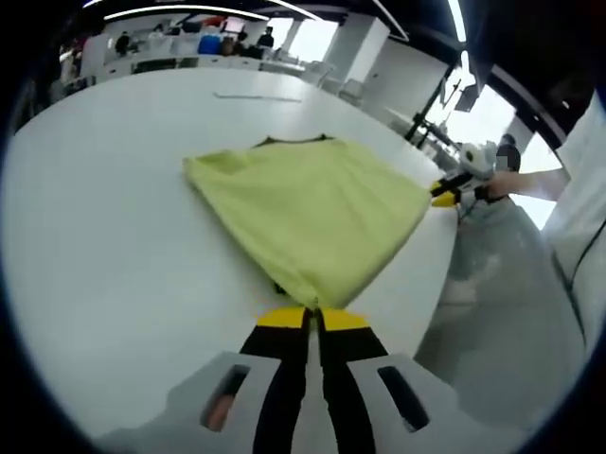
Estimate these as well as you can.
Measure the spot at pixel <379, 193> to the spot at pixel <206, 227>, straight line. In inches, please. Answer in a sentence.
My estimate is 9.0 inches.
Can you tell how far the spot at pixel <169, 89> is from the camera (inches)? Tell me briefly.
Approximately 13.8 inches.
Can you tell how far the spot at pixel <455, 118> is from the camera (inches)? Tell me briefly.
Close to 93.1 inches.
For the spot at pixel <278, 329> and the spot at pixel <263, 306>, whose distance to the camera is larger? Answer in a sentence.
The spot at pixel <263, 306> lies farther out.
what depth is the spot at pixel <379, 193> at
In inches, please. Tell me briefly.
About 10.9 inches.
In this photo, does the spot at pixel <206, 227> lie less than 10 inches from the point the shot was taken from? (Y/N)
Y.
